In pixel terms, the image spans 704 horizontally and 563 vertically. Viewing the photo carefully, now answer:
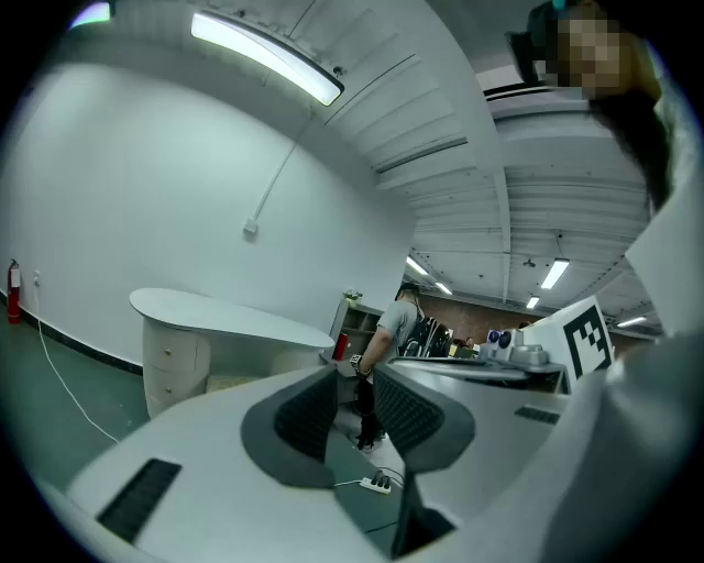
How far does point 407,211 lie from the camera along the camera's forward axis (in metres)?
2.22

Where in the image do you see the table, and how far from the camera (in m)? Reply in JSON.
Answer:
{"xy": [220, 318], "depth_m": 0.721}

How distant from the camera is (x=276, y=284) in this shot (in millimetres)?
1262

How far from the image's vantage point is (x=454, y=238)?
101.86 inches

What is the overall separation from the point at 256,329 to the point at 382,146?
1937 millimetres

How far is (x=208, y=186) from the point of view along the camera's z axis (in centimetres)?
83.3

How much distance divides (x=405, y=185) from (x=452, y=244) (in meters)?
1.66

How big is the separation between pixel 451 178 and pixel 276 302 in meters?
2.13

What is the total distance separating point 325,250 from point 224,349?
1179 millimetres

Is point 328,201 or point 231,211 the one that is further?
point 328,201

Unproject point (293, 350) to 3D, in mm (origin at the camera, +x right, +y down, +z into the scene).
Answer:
(-341, 392, 896)

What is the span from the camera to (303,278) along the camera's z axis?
1.40 meters

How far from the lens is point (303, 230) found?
4.392ft

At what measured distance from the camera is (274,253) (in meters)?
1.22

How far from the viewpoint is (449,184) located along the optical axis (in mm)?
1549

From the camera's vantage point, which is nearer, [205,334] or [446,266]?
[205,334]

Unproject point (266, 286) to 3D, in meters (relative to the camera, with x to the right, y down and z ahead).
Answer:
(-0.666, 0.028, 1.215)

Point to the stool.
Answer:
(226,382)

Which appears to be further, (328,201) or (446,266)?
(446,266)
